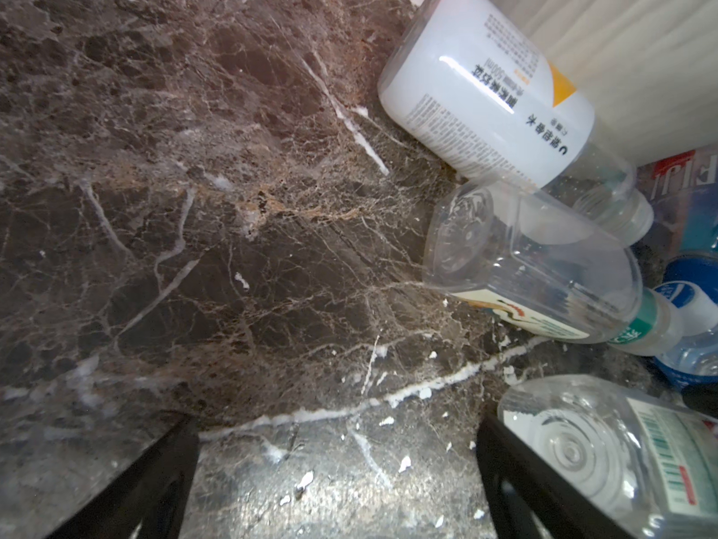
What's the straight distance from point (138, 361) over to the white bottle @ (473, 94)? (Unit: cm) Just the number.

19.4

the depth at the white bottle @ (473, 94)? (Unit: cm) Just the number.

14.9

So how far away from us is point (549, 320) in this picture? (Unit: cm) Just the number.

16.9

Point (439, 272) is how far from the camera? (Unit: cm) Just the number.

17.1

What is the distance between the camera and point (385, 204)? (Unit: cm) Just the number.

19.0

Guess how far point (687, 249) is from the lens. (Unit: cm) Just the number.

25.3

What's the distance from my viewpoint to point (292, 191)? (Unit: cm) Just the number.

16.8

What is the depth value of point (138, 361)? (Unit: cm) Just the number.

12.9

